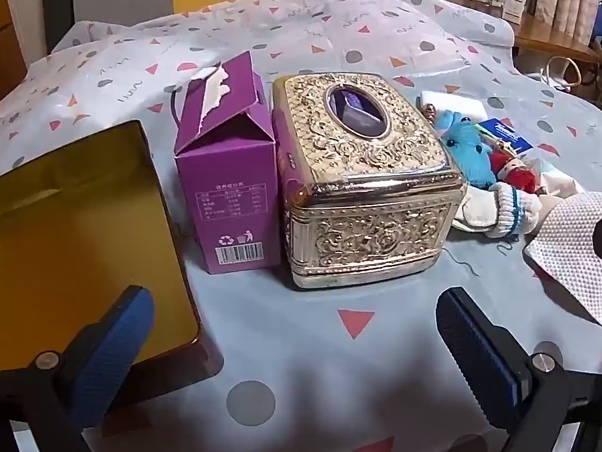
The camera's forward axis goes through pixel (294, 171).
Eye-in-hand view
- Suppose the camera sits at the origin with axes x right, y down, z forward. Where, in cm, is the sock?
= (19.1, 2.1, 25.9)
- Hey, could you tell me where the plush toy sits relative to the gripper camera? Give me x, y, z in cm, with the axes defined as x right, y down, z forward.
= (17.2, -4.6, 31.1)
